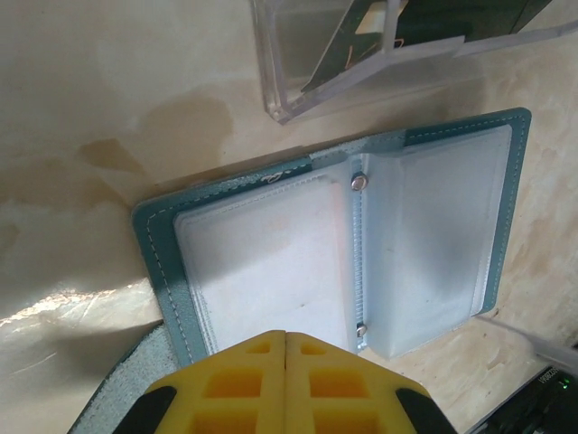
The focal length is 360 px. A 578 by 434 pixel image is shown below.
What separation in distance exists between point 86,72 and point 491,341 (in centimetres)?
29.7

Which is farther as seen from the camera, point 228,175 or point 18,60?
point 228,175

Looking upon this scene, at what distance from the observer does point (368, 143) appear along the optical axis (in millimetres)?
128

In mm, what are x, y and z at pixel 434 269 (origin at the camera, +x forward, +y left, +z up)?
(147, -63, -21)

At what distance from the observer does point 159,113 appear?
91 millimetres

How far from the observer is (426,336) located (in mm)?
163

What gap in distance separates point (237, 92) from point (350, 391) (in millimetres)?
81

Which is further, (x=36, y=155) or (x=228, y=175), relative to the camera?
(x=228, y=175)

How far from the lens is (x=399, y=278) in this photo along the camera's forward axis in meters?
0.14

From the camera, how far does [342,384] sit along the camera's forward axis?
7.3 centimetres

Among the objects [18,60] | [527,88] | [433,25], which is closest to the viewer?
[18,60]

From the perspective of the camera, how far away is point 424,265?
0.14 m

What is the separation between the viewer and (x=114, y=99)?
85 millimetres

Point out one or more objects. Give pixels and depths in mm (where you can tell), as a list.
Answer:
- clear box (298,90)
- card holder (271,262): 117 mm

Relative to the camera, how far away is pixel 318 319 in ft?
0.45

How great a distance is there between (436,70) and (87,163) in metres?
0.13

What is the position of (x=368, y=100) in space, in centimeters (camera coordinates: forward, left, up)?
(12.5, -3.0, 4.2)

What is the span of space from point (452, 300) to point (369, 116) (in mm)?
94
